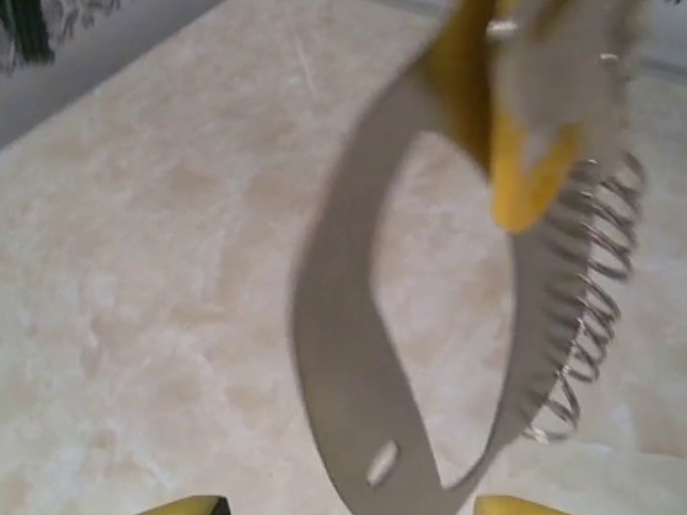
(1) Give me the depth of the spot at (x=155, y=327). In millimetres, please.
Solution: 460mm
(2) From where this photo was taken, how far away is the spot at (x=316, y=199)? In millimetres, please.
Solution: 505mm
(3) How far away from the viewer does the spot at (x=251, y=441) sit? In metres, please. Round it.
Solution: 0.38m
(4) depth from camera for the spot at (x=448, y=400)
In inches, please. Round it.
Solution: 15in
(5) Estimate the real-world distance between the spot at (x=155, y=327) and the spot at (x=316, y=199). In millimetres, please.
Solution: 144mm
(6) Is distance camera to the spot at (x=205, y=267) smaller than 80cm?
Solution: yep
